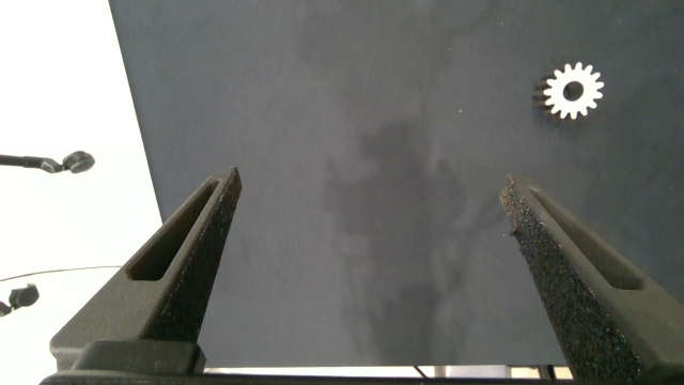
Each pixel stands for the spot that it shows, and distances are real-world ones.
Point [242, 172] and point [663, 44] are 377 millimetres apart.
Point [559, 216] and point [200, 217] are 104 millimetres apart.
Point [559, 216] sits 102 millimetres from the camera.
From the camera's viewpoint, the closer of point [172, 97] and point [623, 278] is point [623, 278].
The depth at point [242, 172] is 352 millimetres.
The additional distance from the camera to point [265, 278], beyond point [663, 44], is 100 millimetres.
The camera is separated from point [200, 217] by 96 millimetres.
